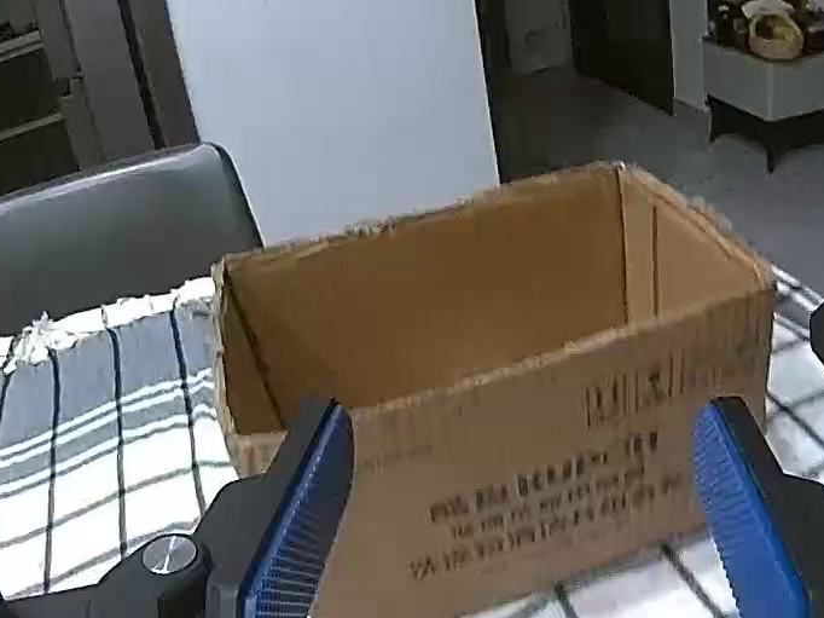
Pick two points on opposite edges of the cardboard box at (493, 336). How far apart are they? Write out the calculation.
True size ≈ 19.9 cm
Opposite edges: (459, 205), (556, 580)
Apparent size = √((556 − 459)² + (580 − 205)²) = 387 px
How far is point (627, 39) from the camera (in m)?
3.187
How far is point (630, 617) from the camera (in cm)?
32.0
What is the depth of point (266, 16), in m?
1.306
